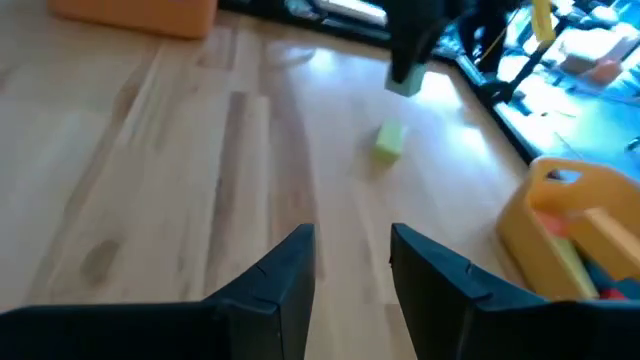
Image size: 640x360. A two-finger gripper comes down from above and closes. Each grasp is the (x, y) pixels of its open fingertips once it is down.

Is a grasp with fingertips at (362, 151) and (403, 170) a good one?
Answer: No

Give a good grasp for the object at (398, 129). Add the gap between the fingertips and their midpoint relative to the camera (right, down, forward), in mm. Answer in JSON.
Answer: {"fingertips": [[369, 132], [407, 149]], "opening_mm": 50, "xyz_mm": [74, -47, 389]}

